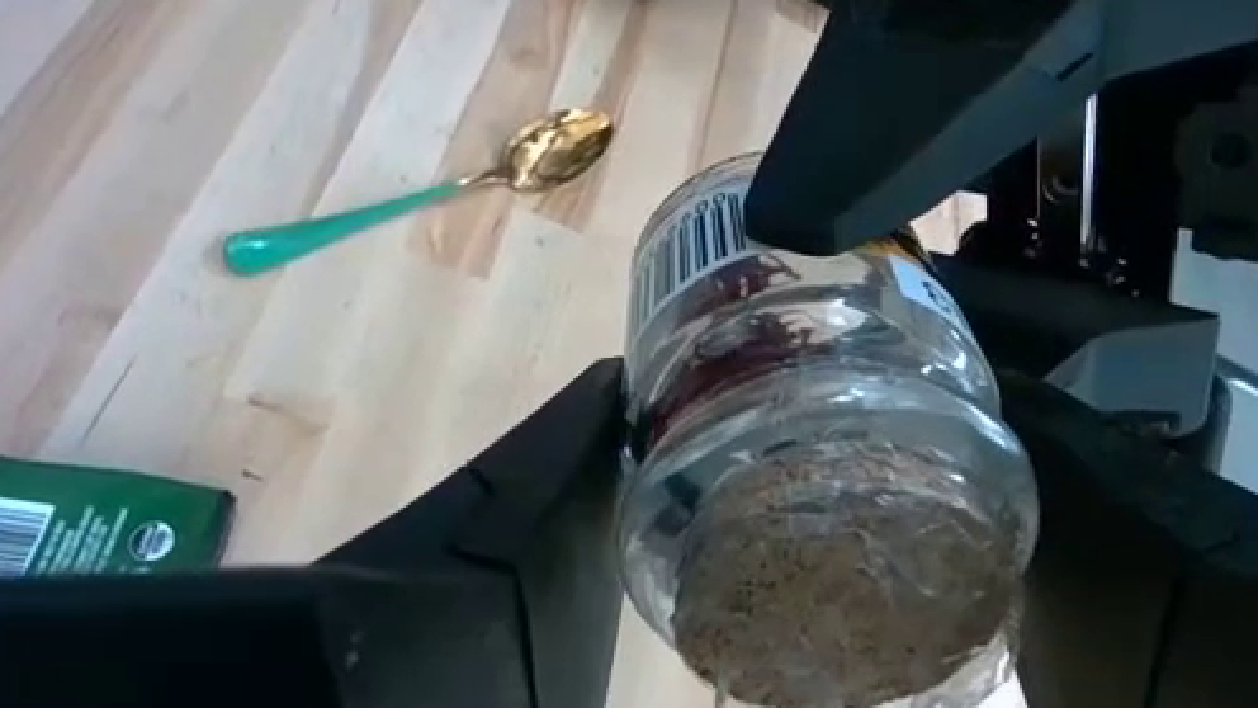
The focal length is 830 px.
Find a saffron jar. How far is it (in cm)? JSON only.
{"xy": [810, 442], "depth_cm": 6.9}
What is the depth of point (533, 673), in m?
0.066
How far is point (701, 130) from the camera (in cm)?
53.8
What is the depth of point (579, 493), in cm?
7.6
